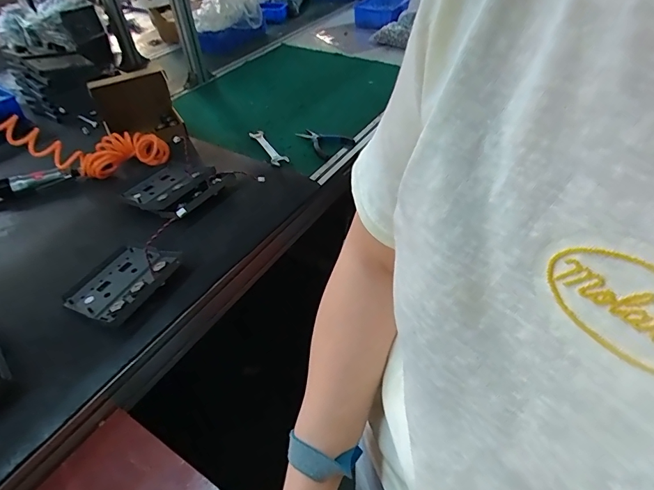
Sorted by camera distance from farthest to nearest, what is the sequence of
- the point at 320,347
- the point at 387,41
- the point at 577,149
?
1. the point at 387,41
2. the point at 320,347
3. the point at 577,149

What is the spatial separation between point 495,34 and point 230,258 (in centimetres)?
59.8

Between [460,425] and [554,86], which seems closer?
[554,86]

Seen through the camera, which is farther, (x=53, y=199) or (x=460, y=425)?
(x=53, y=199)

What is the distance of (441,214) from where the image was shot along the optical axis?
19.7 centimetres

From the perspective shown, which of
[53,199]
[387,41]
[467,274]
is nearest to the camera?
[467,274]

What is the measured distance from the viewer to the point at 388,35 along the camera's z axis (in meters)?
1.524

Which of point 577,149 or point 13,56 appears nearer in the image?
point 577,149

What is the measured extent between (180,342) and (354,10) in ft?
5.409

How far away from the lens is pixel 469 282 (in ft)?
0.630

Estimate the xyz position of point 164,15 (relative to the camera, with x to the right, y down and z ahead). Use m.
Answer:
(-0.722, -1.020, 1.808)

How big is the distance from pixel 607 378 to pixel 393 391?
7.60 inches

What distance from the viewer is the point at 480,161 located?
0.191m

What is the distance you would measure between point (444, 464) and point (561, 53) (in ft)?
0.706

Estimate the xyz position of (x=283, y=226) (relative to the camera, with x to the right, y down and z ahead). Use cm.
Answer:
(-8.6, -3.7, 80.9)

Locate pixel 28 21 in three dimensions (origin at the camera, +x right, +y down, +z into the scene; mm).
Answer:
(-985, -740, 1343)

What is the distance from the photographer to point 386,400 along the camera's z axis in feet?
1.094

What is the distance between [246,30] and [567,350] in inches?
68.15

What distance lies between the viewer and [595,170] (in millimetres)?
160

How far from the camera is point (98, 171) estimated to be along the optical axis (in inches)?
35.00

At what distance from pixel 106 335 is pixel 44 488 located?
0.648 ft

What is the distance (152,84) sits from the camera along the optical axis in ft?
3.474

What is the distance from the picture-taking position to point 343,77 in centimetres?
131.5
